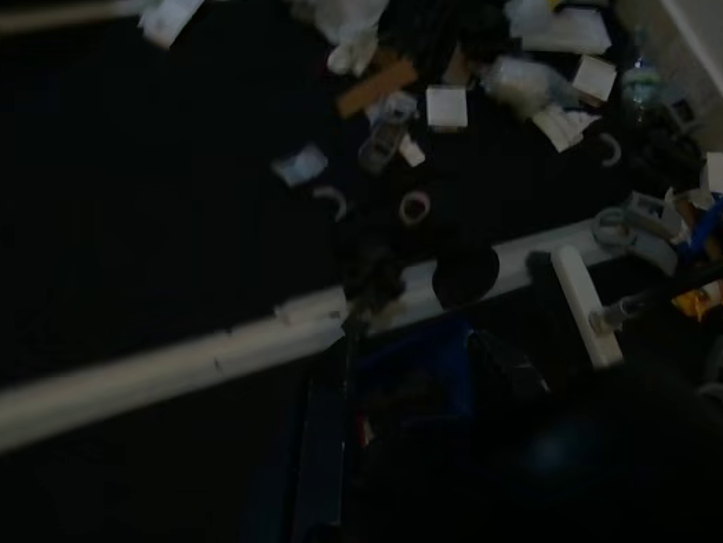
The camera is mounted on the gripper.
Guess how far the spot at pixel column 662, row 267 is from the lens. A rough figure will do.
64 cm
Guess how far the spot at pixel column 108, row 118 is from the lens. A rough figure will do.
66 cm
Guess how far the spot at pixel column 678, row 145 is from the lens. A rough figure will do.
67 cm
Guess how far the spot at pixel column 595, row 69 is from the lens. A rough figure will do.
73 cm
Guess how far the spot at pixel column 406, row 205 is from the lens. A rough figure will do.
64 cm
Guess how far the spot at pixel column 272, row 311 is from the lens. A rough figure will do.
59 cm
